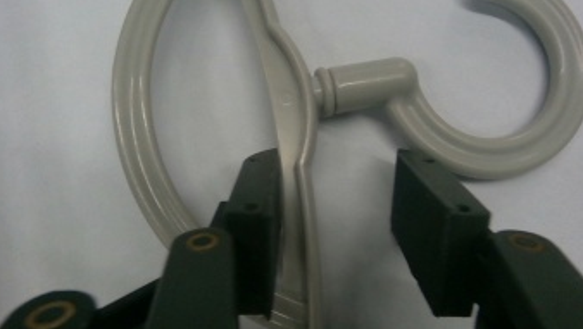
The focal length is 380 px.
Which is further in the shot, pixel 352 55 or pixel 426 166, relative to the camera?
pixel 352 55

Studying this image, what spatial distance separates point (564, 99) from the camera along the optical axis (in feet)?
0.357

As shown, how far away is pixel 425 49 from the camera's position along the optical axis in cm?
11.6

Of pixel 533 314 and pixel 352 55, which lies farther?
pixel 352 55

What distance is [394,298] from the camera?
0.352 ft

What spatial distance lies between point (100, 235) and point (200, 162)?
3.7 cm

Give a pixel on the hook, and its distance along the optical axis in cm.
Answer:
(573,76), 11.0 cm

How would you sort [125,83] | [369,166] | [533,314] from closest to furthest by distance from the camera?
1. [533,314]
2. [125,83]
3. [369,166]

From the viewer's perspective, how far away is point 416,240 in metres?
0.080

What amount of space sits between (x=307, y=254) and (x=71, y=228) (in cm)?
7.5

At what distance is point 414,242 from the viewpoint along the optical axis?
8.1 cm

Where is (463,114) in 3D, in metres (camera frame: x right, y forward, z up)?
(0.052, 0.113, 0.015)

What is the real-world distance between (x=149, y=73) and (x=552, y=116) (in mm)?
114

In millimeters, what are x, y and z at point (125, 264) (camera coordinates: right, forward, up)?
(-49, 113, -30)

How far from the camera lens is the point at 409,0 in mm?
118

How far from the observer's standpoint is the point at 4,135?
0.392 feet

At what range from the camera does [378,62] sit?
106mm

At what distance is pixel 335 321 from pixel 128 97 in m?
0.082
